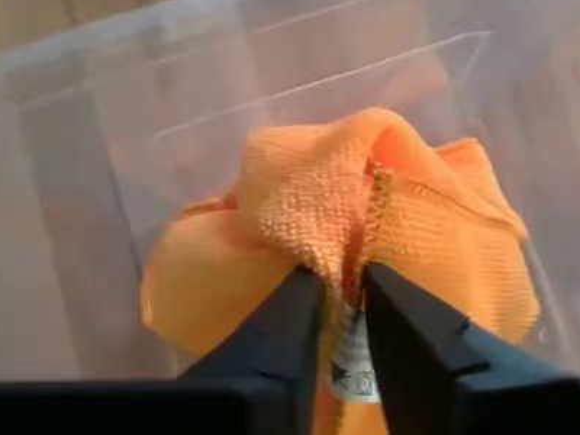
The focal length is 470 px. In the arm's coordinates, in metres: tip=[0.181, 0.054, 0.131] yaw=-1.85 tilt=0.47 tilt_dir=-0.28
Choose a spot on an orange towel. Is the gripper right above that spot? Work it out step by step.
Orange towel: pixel (354, 237)
Where the gripper would land: (347, 282)
Offset right in the image ≈ 0.001 m
Offset up in the image ≈ 0.011 m
Image right, in the arm's axes = (cos(yaw), sin(yaw)) = (cos(-1.85), sin(-1.85)) = (-0.276, -0.961)
Image up, in the arm's axes = (-sin(yaw), cos(yaw)) = (0.961, -0.276)
Move = offset right × image right + offset up × image up = 0.001 × (-0.276, -0.961) + 0.011 × (0.961, -0.276) = (0.010, -0.004) m
Goal = tip + move = (0.181, 0.054) + (0.010, -0.004) = (0.191, 0.050) m
Distance to move = √(0.010² + (-0.004)²) = 0.011 m
Lined up (within 0.02 m)? 0.011 < 0.02, so yes
